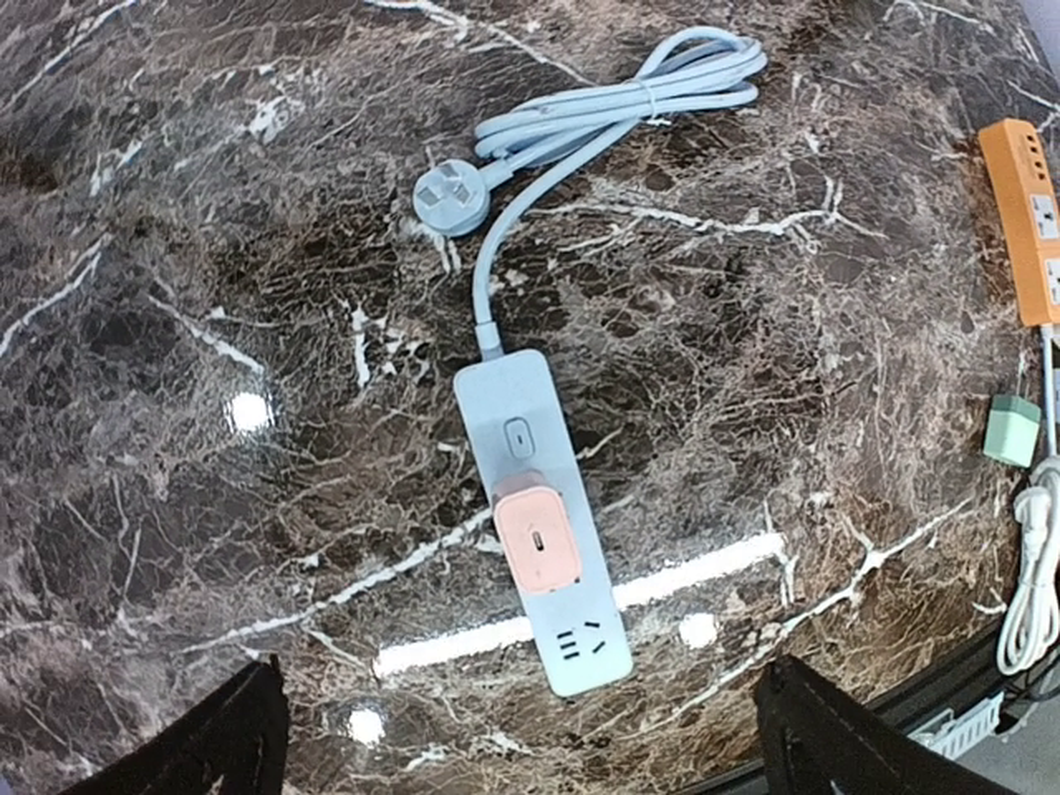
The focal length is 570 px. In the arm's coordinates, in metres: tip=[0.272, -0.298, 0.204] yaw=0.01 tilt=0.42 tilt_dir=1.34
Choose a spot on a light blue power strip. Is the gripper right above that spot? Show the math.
Light blue power strip: pixel (505, 396)
Where the gripper would land: (492, 538)
Error right in the image: about 0.009 m
Error up in the image: about 0.054 m
Image right, in the arm's axes = (cos(yaw), sin(yaw)) = (cos(0.01), sin(0.01)) = (1.000, 0.010)
Image up, in the arm's axes = (-sin(yaw), cos(yaw)) = (-0.010, 1.000)
Move = error right * image right + error up * image up = 0.009 * (1.000, 0.010) + 0.054 * (-0.010, 1.000) = (0.008, 0.054) m
Goal = tip + move = (0.272, -0.298) + (0.008, 0.054) = (0.280, -0.244) m
Distance to move = sqrt(0.008^2 + 0.054^2) = 0.055 m
Lined up (within 0.02 m)? 0.055 >= 0.02, so no
